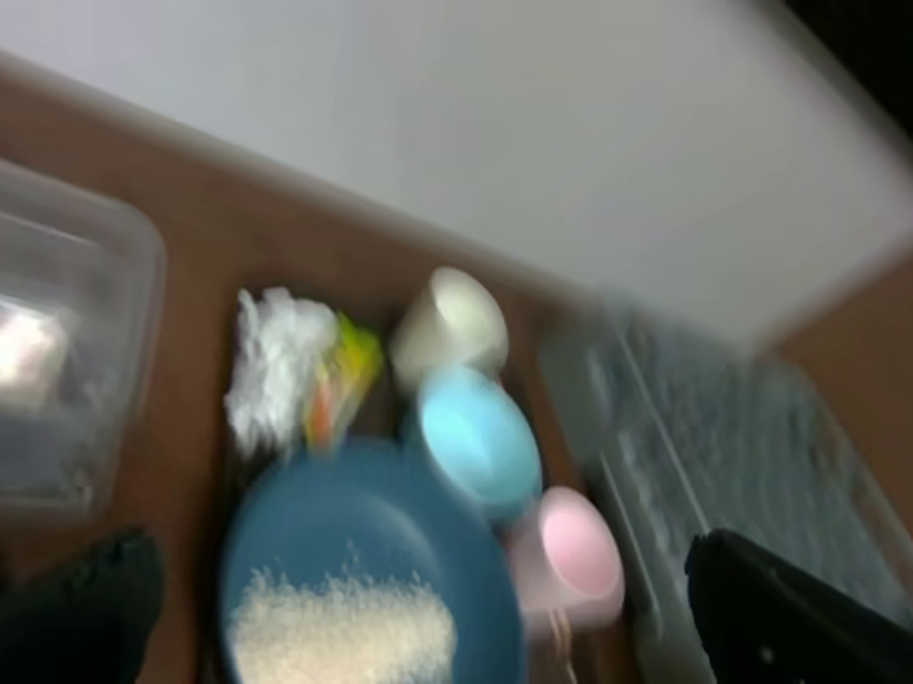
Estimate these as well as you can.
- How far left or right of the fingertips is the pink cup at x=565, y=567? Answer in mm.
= right 97
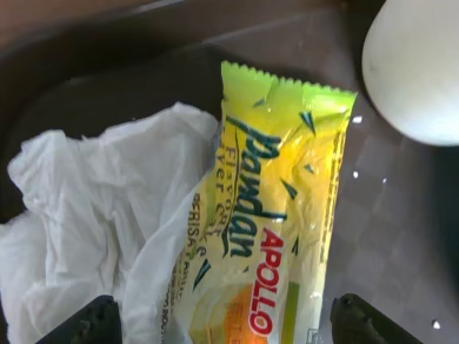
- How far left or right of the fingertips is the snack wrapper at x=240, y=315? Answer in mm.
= right 6
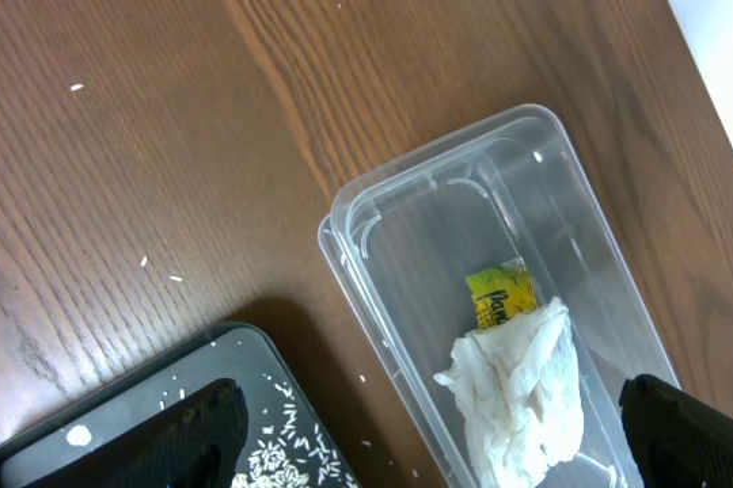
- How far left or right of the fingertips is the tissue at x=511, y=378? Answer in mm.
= right 56
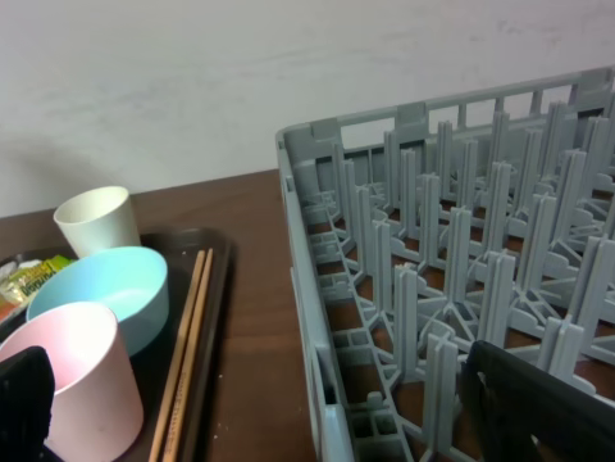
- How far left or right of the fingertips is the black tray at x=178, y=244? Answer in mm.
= left 84
